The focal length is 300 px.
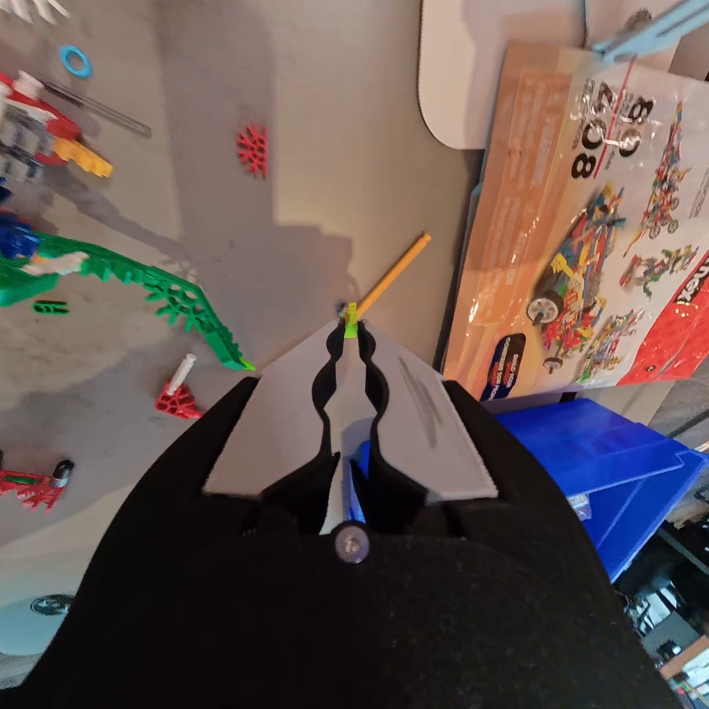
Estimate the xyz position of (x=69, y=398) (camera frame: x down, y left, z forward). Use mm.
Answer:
(29, 185, 193)

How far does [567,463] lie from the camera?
0.243 metres

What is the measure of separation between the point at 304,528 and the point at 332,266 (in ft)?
0.802

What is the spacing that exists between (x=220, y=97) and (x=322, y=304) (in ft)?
0.388

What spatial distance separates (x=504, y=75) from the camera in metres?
0.163

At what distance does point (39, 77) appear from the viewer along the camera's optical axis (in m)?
0.127

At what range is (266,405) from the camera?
0.280ft

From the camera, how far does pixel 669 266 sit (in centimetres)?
26.1

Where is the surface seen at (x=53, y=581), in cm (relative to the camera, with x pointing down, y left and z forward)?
(20.1, 26.6, 26.3)

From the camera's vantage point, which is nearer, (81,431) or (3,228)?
(3,228)

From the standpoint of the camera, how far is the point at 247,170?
16.1 cm

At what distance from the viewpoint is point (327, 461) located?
0.235 feet

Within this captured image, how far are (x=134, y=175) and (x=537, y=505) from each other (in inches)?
8.33

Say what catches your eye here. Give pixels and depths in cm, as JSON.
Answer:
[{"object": "printed toy box", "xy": [575, 230], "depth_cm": 21.7}, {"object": "orange rod", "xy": [395, 275], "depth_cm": 20.5}, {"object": "blue bin", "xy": [598, 472], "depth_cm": 23.4}]

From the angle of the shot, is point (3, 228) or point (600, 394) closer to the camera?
point (3, 228)

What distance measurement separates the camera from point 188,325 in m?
0.149

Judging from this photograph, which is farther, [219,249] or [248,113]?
[219,249]

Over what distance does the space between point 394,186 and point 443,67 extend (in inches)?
2.36
